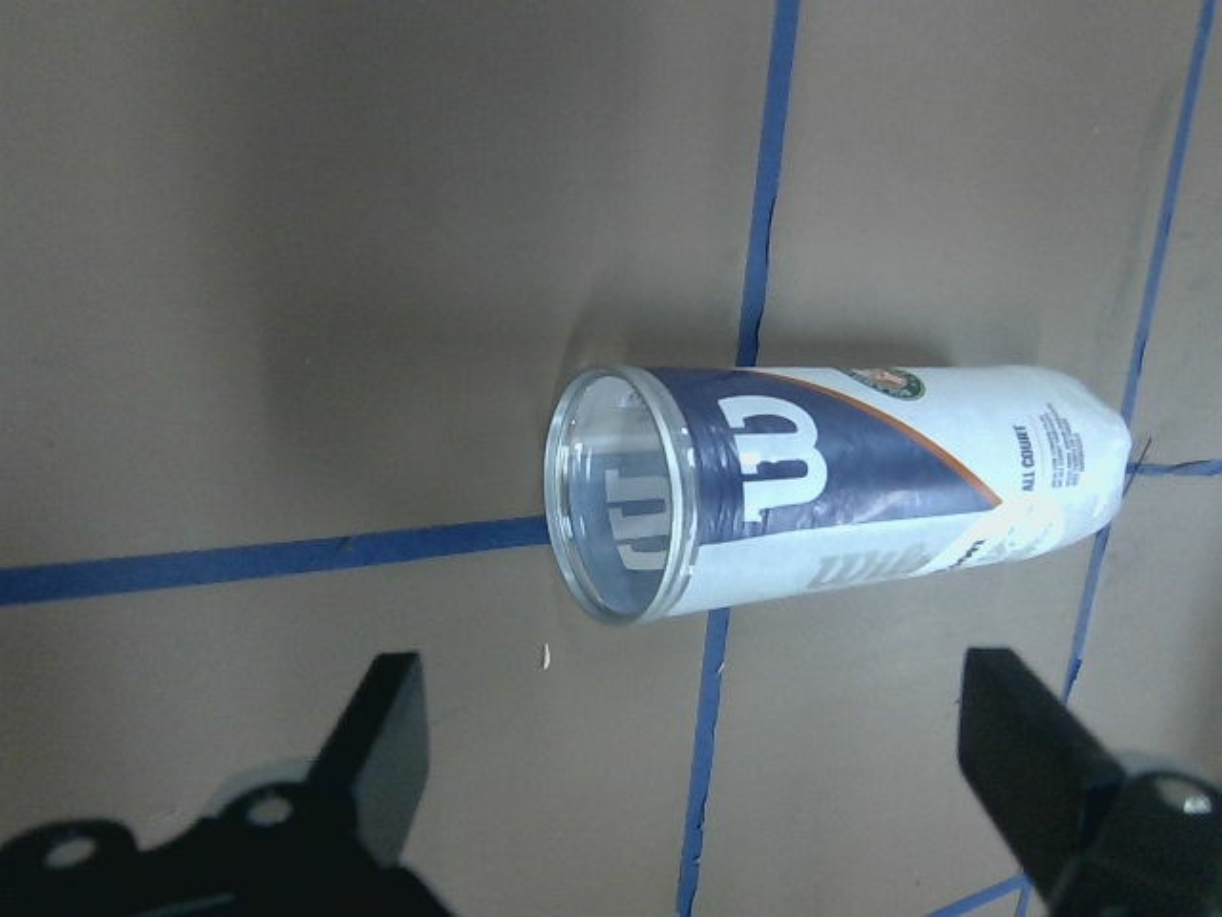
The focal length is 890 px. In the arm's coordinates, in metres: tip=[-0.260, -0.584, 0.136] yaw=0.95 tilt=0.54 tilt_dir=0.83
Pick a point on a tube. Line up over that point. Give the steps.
Tube: at (821, 486)
Going straight down, the gripper lands at: (450, 486)
Gap right in the image ≈ 0.084 m
Gap up in the image ≈ 0.005 m
Image right, in the arm's axes = (cos(yaw), sin(yaw)) = (cos(0.95), sin(0.95)) = (0.582, 0.813)
Image up, in the arm's axes = (-sin(yaw), cos(yaw)) = (-0.813, 0.582)
Move = gap right · image right + gap up · image up = 0.084 · (0.582, 0.813) + 0.005 · (-0.813, 0.582) = (0.045, 0.071) m
New position = tip + move = (-0.260, -0.584) + (0.045, 0.071) = (-0.215, -0.513) m
Length of the move = √(0.045² + 0.071²) = 0.084 m
Lined up to begin with (within 0.02 m)? 0.084 ≥ 0.02, so no
